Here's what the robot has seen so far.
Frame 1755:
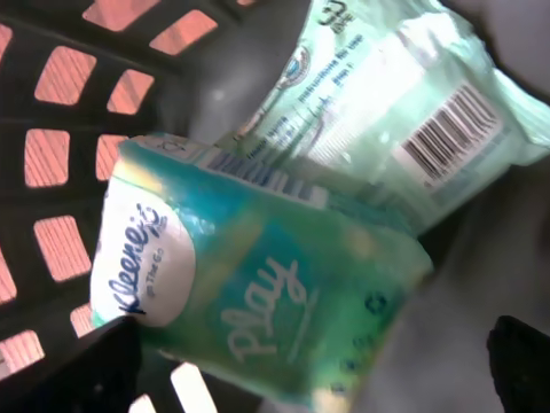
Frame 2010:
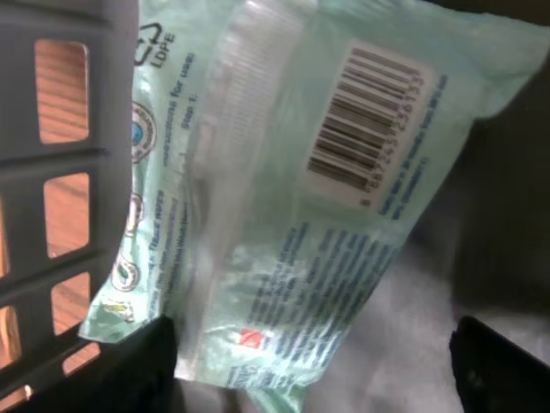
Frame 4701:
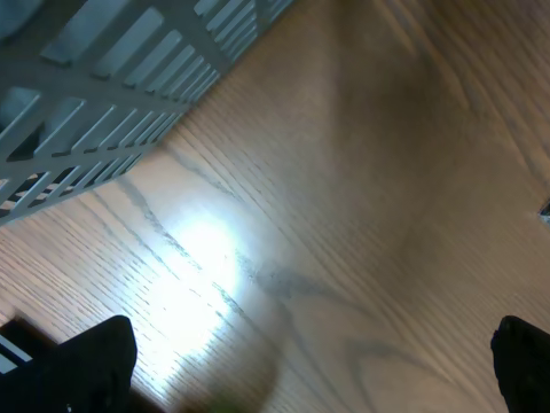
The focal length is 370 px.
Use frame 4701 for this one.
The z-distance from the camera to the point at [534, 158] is 29.2 cm.
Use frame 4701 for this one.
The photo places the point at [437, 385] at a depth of 32.8 cm.
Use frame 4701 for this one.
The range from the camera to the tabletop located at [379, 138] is 29.7 cm.
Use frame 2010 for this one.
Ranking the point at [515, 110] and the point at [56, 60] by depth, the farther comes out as the point at [56, 60].
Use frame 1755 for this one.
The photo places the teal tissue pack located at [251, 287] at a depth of 8.4 cm.
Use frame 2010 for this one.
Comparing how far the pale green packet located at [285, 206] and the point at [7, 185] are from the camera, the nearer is the pale green packet located at [285, 206].
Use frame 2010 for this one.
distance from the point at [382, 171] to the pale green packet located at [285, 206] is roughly 2.0 cm
